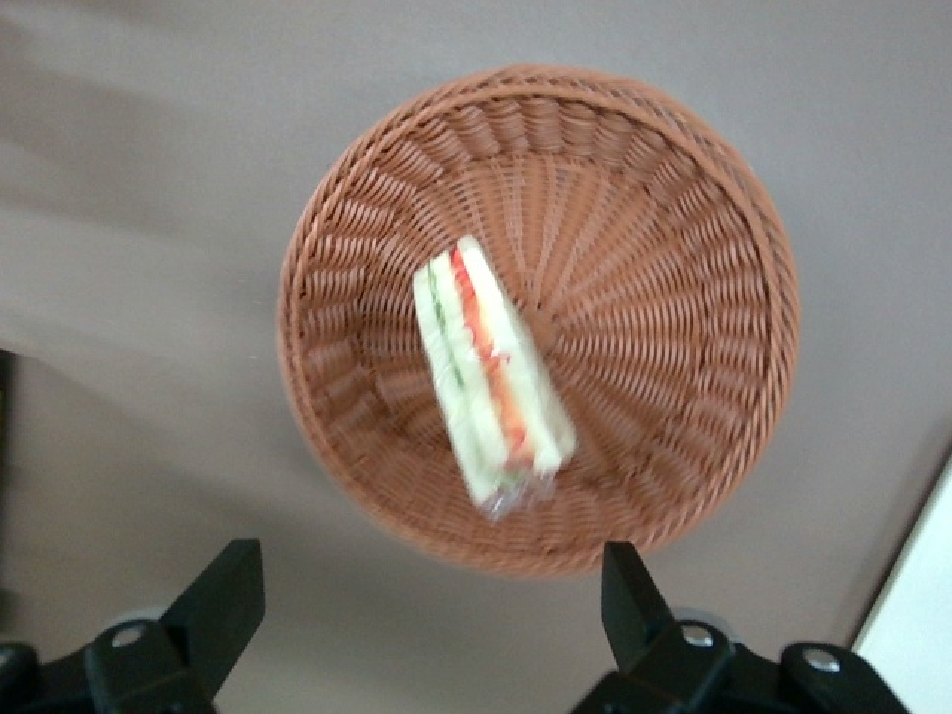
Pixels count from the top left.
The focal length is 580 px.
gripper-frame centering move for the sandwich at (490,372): Right 18 millimeters / up 27 millimeters
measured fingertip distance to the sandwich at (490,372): 137 millimeters
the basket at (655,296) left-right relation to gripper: Right
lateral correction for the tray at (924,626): Right 328 millimeters
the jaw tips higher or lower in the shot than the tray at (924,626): Higher
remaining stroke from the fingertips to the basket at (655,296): 199 millimeters
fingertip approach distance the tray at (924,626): 217 millimeters
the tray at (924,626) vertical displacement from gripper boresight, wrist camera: Down 172 millimeters
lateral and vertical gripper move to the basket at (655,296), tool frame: Right 120 millimeters / up 62 millimeters
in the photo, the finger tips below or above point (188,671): Above
